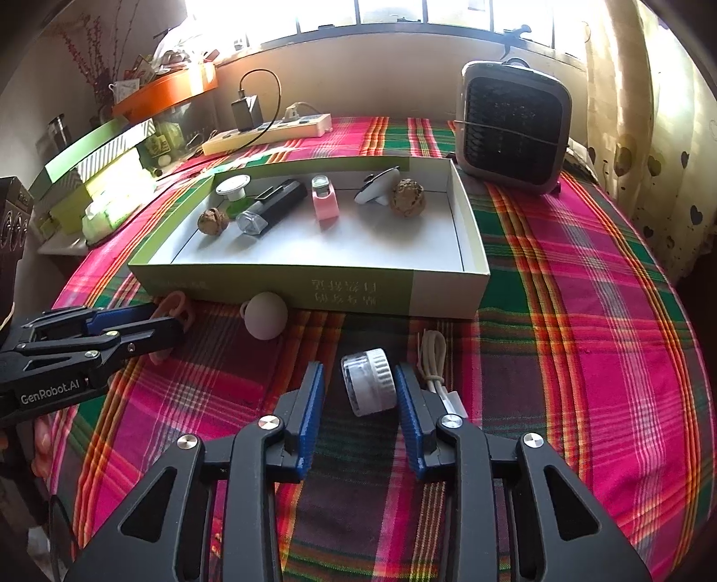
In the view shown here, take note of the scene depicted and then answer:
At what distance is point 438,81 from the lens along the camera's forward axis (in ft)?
1.373

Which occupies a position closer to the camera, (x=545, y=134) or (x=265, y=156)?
(x=545, y=134)

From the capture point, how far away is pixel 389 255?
184mm

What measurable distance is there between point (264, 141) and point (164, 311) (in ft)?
1.264

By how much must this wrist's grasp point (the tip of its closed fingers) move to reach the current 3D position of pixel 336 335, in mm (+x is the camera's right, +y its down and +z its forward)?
(-12, -17, 20)

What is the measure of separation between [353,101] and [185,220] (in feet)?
1.589

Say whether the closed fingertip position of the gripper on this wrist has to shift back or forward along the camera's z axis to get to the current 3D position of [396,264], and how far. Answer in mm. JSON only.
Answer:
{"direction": "forward", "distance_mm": 48}

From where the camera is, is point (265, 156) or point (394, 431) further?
point (265, 156)

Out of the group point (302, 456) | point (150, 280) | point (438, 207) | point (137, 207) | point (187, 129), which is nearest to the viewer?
point (302, 456)

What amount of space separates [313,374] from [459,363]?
0.244 ft

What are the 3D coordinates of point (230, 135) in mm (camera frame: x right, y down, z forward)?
(-242, -316, 421)

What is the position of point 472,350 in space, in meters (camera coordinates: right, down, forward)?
(0.061, 0.027, 0.135)

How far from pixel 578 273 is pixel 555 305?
0.049 m

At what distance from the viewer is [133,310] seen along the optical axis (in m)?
0.146

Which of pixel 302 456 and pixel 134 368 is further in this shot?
pixel 134 368

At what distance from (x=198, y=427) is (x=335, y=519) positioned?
8.4 centimetres

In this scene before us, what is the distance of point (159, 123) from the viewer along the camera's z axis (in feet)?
1.329

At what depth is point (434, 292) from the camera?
132mm

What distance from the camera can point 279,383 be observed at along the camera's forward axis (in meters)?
0.133

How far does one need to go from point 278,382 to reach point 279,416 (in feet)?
0.179

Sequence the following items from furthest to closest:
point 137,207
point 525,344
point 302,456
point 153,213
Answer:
point 137,207 → point 153,213 → point 525,344 → point 302,456

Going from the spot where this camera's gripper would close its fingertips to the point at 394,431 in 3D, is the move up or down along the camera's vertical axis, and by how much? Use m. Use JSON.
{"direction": "down", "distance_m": 0.023}

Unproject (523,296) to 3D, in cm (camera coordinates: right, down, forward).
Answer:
(10.7, -0.2, 15.4)

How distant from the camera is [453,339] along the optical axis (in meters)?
0.140

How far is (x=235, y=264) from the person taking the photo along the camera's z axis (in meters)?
0.137

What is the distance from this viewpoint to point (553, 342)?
0.131 metres

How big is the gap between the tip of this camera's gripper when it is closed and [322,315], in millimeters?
46
